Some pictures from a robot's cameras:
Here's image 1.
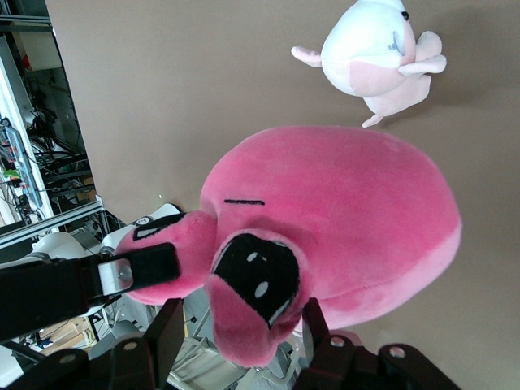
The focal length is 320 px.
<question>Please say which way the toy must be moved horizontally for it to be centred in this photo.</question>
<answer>Left</answer>
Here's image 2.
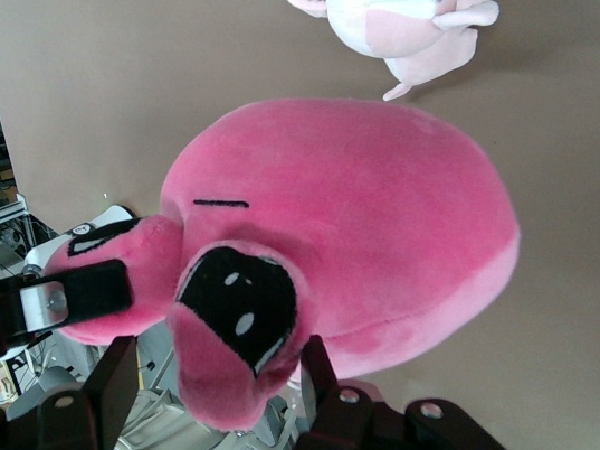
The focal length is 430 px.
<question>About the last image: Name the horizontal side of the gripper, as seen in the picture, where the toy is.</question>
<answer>Right</answer>
